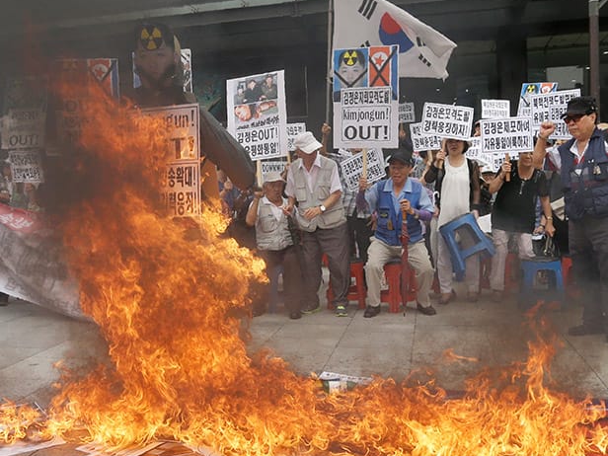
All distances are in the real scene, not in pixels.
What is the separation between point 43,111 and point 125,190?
599 mm

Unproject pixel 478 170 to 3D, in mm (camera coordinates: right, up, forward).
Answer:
(2242, 745, 7809)

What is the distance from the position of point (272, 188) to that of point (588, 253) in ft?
11.3

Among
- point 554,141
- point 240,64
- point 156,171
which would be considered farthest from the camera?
point 554,141

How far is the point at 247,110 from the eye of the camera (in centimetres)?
720

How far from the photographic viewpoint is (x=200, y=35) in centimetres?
394

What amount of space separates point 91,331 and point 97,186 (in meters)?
2.01

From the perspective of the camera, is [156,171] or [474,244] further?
[474,244]

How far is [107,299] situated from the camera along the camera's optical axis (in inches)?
135

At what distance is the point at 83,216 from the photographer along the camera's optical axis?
10.8 feet

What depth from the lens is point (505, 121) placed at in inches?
308

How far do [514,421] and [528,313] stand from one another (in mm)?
3396

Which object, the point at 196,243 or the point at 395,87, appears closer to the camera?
the point at 196,243

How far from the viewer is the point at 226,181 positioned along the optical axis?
308 inches

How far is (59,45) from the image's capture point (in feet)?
9.01

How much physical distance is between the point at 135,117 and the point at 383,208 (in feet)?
13.0

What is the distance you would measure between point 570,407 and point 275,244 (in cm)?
429

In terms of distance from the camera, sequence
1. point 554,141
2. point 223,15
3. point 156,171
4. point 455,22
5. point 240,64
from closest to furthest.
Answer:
1. point 223,15
2. point 156,171
3. point 240,64
4. point 554,141
5. point 455,22

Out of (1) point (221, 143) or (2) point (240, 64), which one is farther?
(2) point (240, 64)

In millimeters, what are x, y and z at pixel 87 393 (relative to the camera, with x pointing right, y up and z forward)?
(-1267, -966, 3554)

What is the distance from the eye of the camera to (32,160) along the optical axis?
3.13m

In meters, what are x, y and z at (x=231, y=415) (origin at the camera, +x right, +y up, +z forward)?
(-0.38, -0.99, 3.22)

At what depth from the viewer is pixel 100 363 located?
386 centimetres
